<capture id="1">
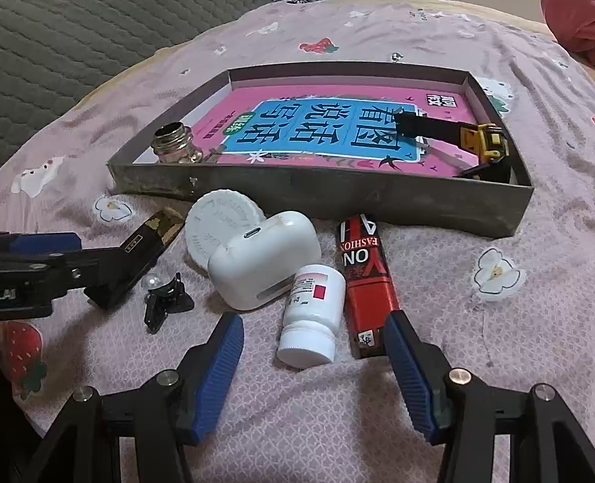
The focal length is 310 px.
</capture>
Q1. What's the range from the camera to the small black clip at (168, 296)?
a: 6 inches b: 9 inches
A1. a: 6 inches

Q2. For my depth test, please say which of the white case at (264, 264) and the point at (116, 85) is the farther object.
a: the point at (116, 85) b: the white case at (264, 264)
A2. a: the point at (116, 85)

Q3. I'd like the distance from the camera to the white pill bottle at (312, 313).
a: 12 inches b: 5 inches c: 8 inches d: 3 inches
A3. b: 5 inches

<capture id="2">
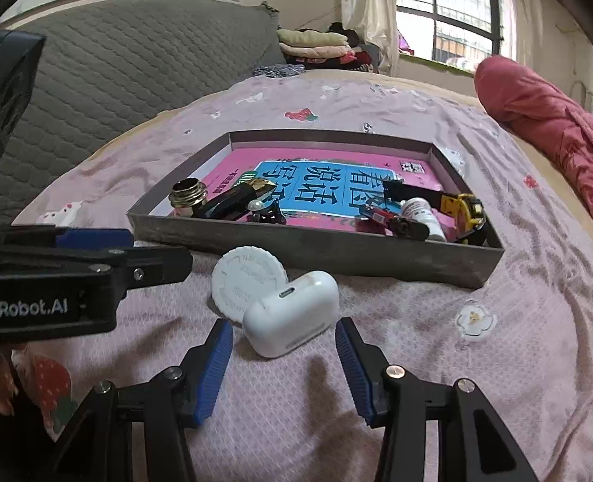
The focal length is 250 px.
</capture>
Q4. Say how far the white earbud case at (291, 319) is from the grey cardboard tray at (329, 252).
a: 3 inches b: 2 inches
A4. b: 2 inches

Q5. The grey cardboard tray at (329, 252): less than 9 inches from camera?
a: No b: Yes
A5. b: Yes

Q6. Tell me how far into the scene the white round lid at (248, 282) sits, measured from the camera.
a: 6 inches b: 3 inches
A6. a: 6 inches

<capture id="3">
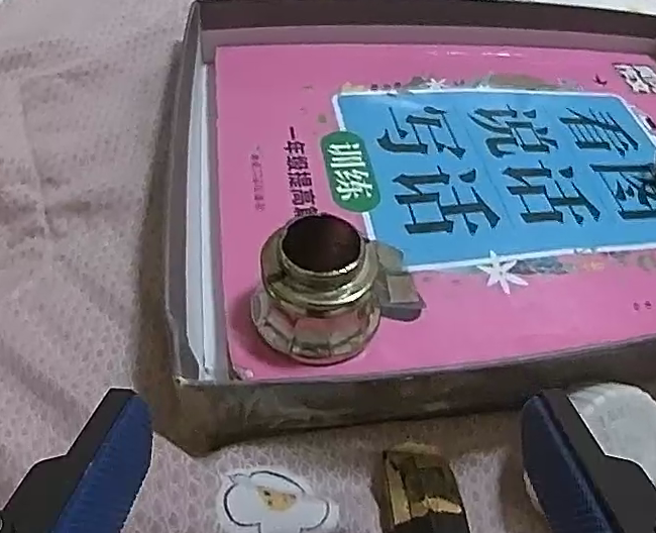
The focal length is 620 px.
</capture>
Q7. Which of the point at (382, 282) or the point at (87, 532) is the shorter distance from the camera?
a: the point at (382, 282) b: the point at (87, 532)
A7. b: the point at (87, 532)

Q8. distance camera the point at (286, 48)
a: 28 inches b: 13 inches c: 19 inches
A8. b: 13 inches

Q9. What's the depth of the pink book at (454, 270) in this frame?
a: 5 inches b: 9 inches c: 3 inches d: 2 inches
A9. b: 9 inches

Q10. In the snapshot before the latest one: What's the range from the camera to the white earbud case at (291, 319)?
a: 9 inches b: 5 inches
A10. b: 5 inches

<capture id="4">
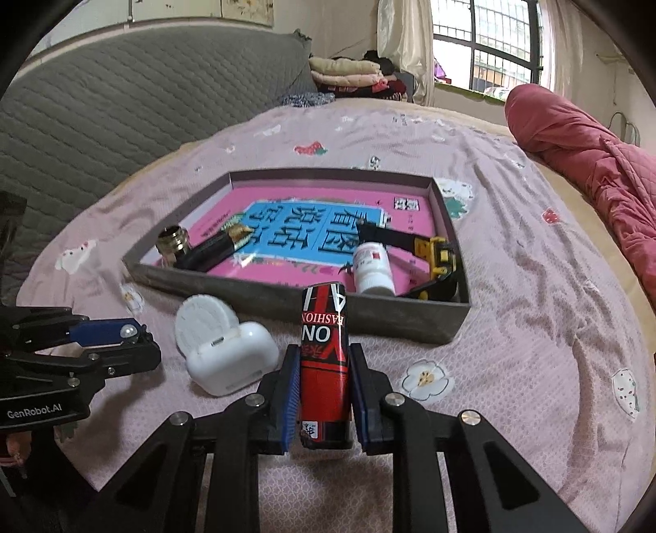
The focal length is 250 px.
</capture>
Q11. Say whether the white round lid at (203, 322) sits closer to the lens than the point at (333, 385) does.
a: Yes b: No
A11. b: No

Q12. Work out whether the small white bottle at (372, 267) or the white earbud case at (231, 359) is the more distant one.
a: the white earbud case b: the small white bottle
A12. b: the small white bottle

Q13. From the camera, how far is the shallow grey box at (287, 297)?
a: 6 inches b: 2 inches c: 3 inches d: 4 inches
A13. a: 6 inches

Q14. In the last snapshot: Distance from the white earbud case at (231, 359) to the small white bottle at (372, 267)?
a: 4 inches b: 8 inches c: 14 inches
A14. a: 4 inches

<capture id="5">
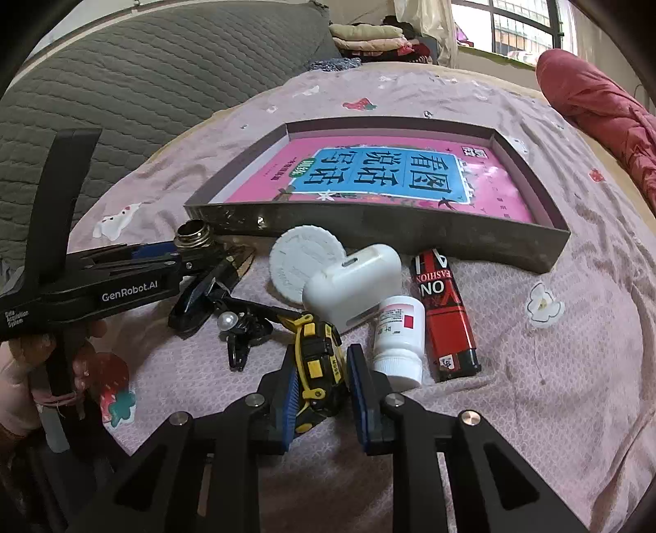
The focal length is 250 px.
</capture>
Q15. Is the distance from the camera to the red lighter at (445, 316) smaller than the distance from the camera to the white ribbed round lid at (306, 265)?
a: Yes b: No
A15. a: Yes

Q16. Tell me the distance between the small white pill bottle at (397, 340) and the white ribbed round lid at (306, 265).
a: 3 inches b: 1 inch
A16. a: 3 inches

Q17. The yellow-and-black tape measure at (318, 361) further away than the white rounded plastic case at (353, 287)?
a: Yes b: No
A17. b: No

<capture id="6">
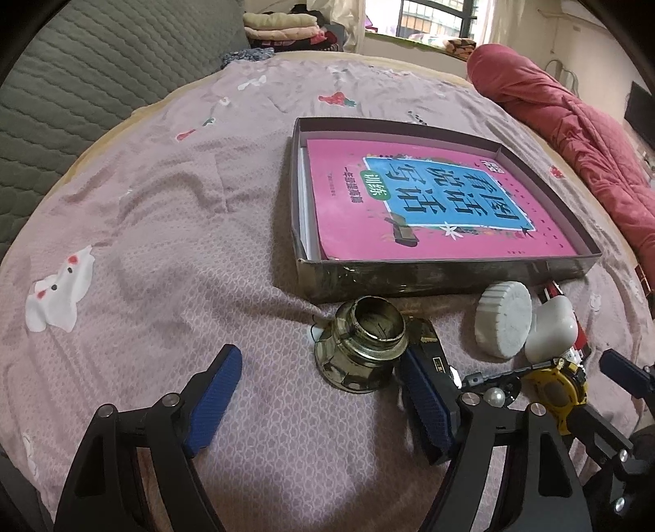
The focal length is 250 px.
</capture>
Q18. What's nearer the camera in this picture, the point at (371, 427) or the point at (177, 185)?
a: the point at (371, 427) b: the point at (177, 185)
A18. a: the point at (371, 427)

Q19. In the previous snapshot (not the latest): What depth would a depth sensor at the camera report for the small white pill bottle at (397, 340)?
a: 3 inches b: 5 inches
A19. b: 5 inches

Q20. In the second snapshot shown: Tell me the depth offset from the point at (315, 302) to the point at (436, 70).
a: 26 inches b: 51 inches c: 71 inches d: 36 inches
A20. c: 71 inches

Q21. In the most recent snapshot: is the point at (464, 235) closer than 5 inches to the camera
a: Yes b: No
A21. b: No

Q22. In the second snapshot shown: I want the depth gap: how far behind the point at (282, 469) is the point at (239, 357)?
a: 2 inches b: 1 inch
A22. a: 2 inches

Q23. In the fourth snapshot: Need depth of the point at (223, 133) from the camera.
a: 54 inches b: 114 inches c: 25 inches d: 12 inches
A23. c: 25 inches

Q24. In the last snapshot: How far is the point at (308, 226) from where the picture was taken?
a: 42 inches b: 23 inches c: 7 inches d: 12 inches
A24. c: 7 inches

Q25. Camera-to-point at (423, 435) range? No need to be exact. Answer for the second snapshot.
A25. 2 inches.

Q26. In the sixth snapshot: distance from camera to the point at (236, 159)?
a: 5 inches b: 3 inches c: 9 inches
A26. c: 9 inches

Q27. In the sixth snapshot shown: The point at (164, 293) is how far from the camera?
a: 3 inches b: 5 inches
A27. b: 5 inches

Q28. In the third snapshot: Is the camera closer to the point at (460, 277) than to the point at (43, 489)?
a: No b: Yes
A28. a: No

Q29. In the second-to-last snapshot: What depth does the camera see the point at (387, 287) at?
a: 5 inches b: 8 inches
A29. a: 5 inches

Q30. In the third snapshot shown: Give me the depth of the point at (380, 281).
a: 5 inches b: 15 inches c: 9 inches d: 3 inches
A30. c: 9 inches

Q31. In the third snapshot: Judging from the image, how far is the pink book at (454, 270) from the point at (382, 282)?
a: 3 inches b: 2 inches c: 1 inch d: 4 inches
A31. c: 1 inch

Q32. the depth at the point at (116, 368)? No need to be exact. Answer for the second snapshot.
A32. 4 inches.

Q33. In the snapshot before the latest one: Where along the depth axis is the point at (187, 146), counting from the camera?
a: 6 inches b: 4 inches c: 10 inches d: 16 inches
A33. d: 16 inches

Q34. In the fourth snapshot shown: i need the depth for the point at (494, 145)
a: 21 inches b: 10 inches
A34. a: 21 inches

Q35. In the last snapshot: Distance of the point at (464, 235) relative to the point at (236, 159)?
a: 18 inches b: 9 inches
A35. b: 9 inches

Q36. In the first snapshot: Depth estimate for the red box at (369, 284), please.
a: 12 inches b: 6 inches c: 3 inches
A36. b: 6 inches

